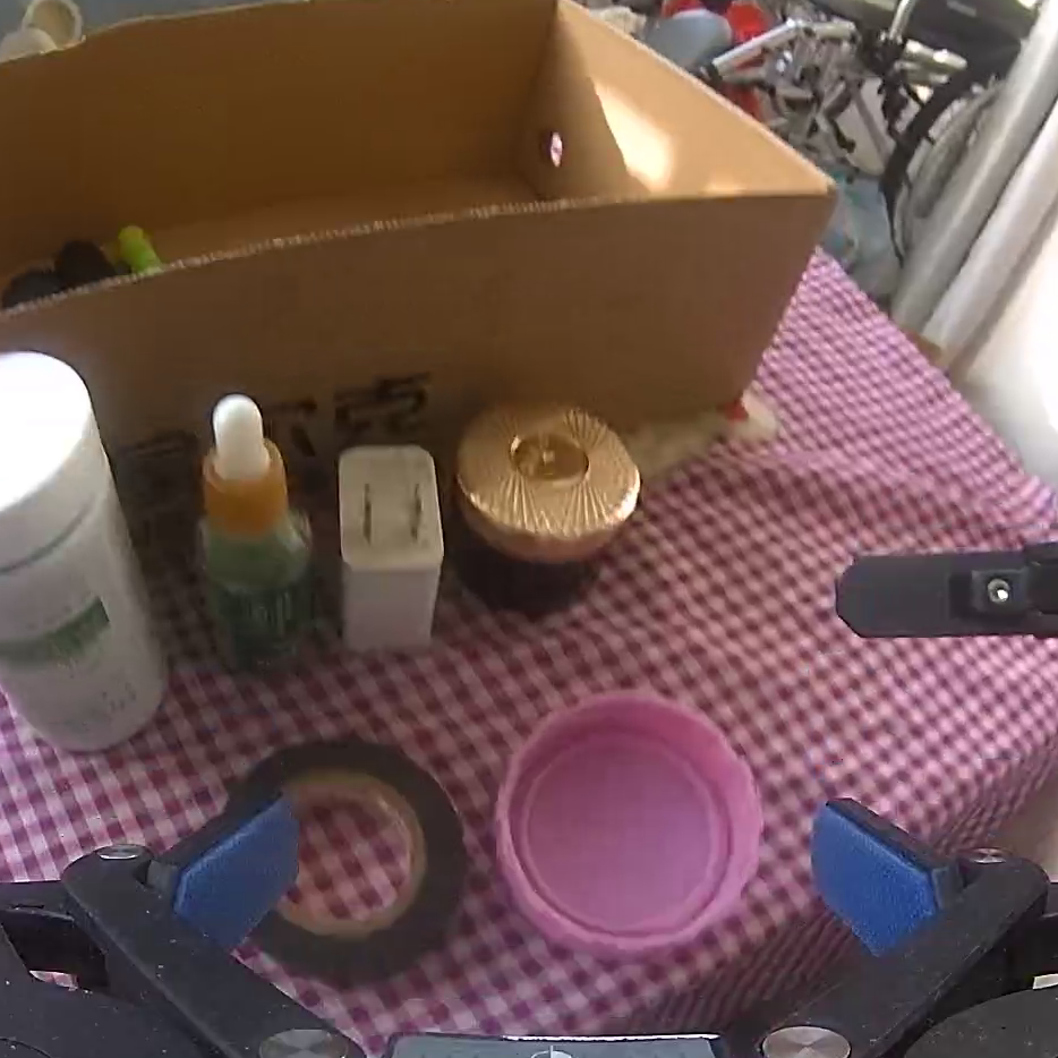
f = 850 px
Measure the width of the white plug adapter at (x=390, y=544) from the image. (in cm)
about 2.6 centimetres
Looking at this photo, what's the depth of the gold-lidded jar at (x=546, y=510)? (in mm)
about 236 millimetres
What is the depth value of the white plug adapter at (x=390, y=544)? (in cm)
about 21.4 centimetres
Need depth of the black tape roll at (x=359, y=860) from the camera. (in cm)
about 20.8 centimetres
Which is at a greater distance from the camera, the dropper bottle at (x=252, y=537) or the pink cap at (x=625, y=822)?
the pink cap
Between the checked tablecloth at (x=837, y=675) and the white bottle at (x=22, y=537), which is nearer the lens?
the white bottle
